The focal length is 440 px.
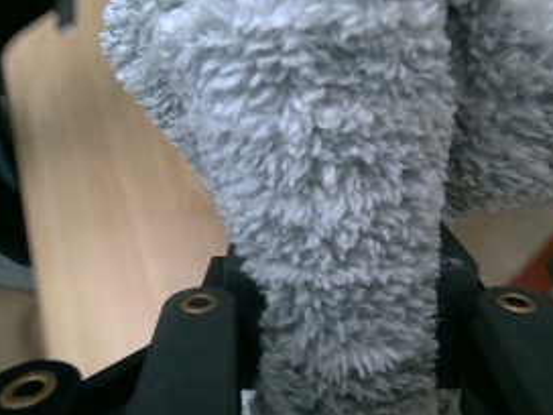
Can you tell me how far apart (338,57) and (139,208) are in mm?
251

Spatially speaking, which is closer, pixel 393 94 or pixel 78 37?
pixel 393 94

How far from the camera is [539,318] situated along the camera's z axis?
0.067 m

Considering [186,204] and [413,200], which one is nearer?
[413,200]

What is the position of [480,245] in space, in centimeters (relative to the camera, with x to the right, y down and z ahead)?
(9.9, 1.8, 20.8)

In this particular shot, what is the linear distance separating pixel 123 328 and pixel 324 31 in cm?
24.3

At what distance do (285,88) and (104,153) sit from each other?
288 millimetres

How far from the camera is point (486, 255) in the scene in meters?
0.206

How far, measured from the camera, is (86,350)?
26.8 centimetres

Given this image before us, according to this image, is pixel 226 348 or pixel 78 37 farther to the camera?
pixel 78 37

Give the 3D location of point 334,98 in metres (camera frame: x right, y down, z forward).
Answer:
(0.009, -0.016, 0.067)

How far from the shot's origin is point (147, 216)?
0.951ft

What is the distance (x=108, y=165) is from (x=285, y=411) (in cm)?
28.0

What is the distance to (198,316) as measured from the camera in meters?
0.071

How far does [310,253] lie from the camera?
0.071m

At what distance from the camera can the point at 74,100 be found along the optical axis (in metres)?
0.362

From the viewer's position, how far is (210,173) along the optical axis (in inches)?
3.06

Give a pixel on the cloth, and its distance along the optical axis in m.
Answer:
[344,169], 0.068 m
